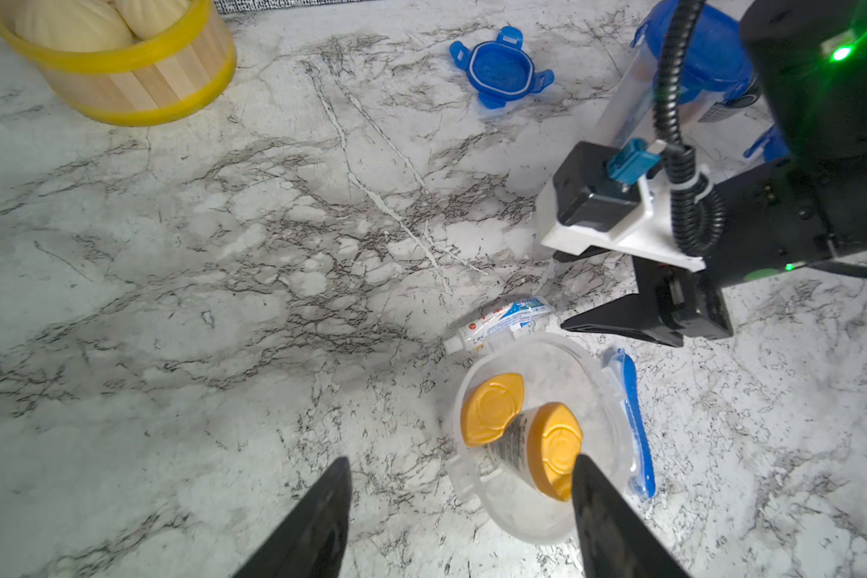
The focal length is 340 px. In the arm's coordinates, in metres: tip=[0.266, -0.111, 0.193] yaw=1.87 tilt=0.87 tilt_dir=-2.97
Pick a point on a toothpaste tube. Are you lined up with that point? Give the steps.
Toothpaste tube: pixel (506, 320)
Where the gripper would land if lowered vertically: (421, 445)
Error right in the picture ≈ 0.070 m
Error up in the picture ≈ 0.091 m
Picture right, in the arm's axes = (cos(yaw), sin(yaw)) = (cos(1.87), sin(1.87)) = (-0.295, 0.956)
Picture up, in the arm's axes = (-sin(yaw), cos(yaw)) = (-0.956, -0.295)
Move = error right * picture right + error up * picture up = 0.070 * (-0.295, 0.956) + 0.091 * (-0.956, -0.295) = (-0.108, 0.040) m
Target = tip + move = (0.266, -0.111) + (-0.108, 0.040) = (0.158, -0.071) m
Length of the move = sqrt((-0.108)^2 + 0.040^2) = 0.115 m
Lined up (within 0.02 m)? 0.115 >= 0.02, so no
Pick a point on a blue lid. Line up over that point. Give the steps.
Blue lid: pixel (717, 65)
Where the gripper would land if lowered vertically: (421, 445)
Error right in the picture ≈ 0.194 m
Error up in the picture ≈ 0.232 m
Picture right, in the arm's axes = (cos(yaw), sin(yaw)) = (cos(1.87), sin(1.87)) = (-0.295, 0.956)
Picture up, in the arm's axes = (-sin(yaw), cos(yaw)) = (-0.956, -0.295)
Move = error right * picture right + error up * picture up = 0.194 * (-0.295, 0.956) + 0.232 * (-0.956, -0.295) = (-0.279, 0.117) m
Target = tip + move = (0.266, -0.111) + (-0.279, 0.117) = (-0.013, 0.006) m
Length of the move = sqrt((-0.279)^2 + 0.117^2) = 0.303 m
Lined up before moving (within 0.02 m)? 0.303 >= 0.02, so no
